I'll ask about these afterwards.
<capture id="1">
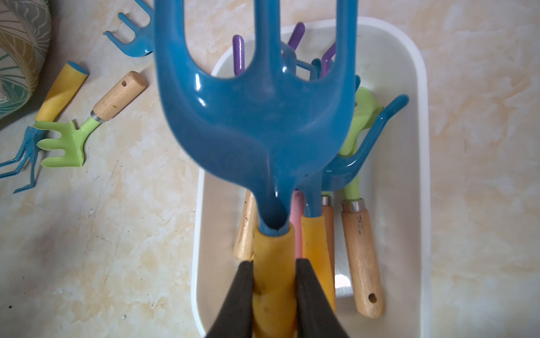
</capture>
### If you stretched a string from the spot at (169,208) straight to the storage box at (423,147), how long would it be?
Approximately 270 mm.

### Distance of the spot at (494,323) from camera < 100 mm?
no

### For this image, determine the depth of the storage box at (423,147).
That's 122 mm.

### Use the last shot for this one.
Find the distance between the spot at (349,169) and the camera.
155 mm from the camera.

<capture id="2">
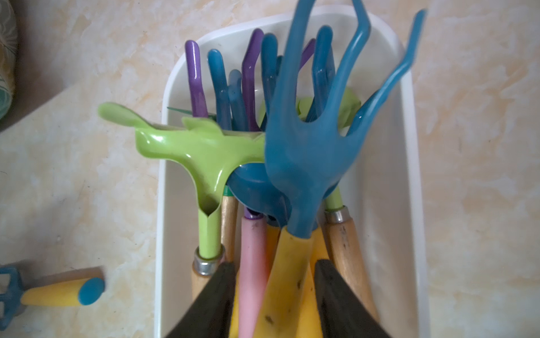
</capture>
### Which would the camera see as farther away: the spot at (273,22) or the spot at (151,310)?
It would be the spot at (151,310).

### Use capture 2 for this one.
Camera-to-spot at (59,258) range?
Its depth is about 256 mm.

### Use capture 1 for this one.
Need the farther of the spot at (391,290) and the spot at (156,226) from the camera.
the spot at (156,226)

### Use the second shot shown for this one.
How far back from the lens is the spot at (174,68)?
Close to 150 mm.

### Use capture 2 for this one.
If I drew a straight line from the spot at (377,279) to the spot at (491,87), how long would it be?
It comes to 169 mm.

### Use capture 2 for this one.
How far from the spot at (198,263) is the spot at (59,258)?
Roughly 280 mm in a straight line.

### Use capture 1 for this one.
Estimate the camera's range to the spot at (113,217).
273 mm, roughly.

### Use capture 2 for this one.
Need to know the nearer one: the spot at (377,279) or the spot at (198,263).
The spot at (198,263) is closest.

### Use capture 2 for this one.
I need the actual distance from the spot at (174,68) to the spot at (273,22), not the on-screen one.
Around 82 mm.

